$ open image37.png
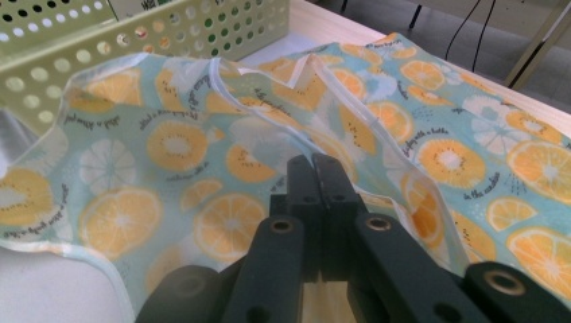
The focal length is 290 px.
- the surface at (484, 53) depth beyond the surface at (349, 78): 108.5 cm.
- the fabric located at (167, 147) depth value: 21.2 cm.
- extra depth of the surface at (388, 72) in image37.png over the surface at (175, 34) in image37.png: 5.9 cm.
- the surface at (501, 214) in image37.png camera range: 19.1 cm.
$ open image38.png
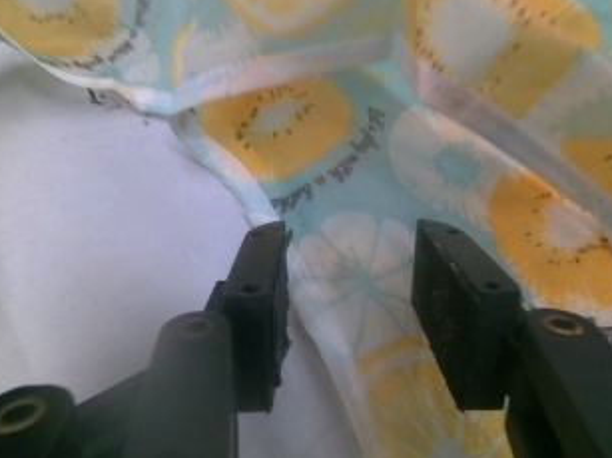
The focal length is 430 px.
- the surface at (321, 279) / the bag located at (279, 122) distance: 5.2 cm.
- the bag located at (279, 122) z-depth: 12.5 cm.
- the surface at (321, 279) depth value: 9.7 cm.
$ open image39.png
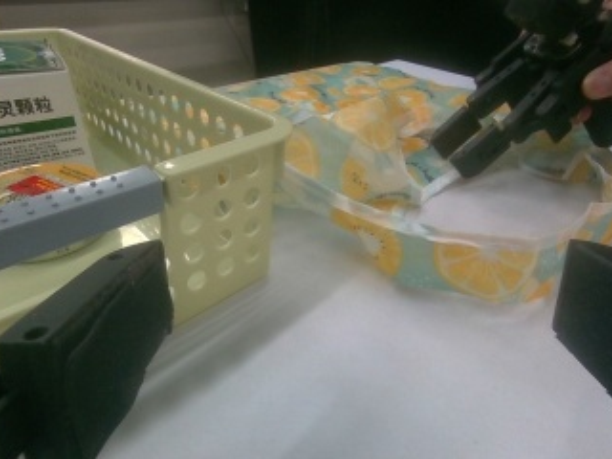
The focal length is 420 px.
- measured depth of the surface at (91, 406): 6.5 cm.
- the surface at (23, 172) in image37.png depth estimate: 18.4 cm.
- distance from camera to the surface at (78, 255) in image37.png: 18.5 cm.
